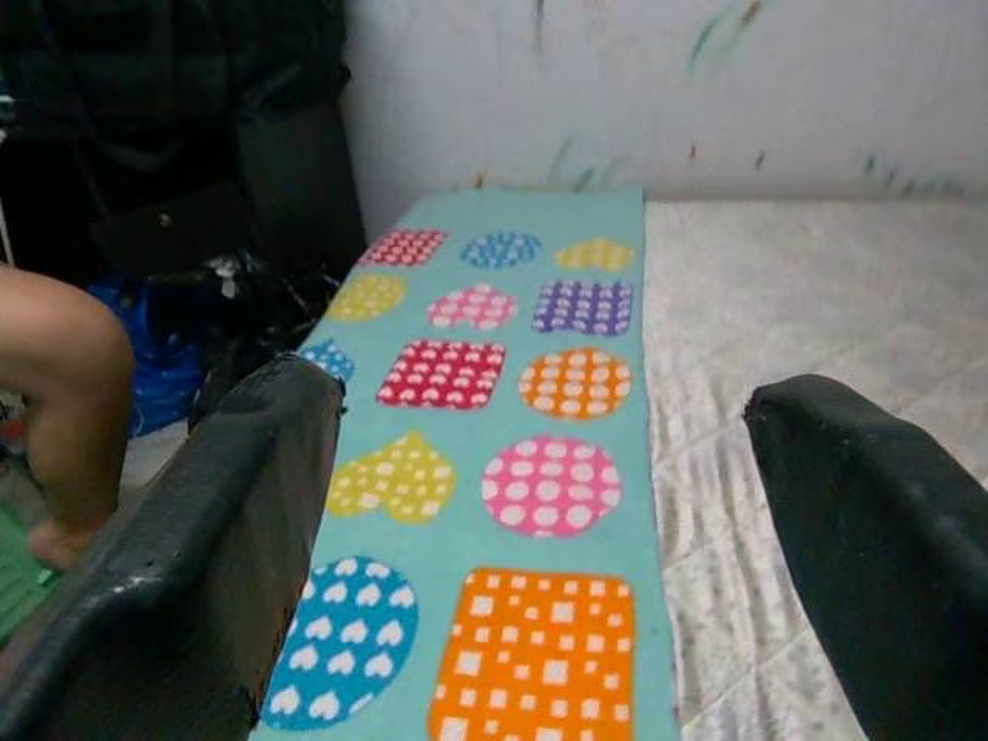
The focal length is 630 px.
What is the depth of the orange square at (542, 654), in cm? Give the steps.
Physical size ≈ 13.7 cm
Edges: (445, 654), (632, 654)
Size in the image = 632 - 445 = 187 px
Depth = focal length * physical size / size in the image = 630 * 13.7 / 187 = 46.2 cm
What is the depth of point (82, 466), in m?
0.812
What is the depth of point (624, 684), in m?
0.440
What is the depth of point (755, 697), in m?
0.432
